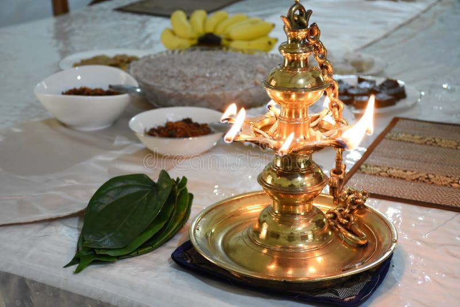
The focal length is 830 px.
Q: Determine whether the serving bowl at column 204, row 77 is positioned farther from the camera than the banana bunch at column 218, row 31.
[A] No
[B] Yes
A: [A]
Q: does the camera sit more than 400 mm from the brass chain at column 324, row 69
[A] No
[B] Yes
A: [B]
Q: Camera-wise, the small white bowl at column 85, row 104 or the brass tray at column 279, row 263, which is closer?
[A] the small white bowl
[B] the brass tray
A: [B]
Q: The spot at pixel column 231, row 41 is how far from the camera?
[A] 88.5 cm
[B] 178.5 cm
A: [B]
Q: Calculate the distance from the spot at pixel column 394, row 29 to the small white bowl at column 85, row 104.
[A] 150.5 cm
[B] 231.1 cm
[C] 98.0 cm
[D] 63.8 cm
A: [C]
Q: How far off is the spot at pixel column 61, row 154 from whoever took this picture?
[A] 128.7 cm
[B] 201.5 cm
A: [A]
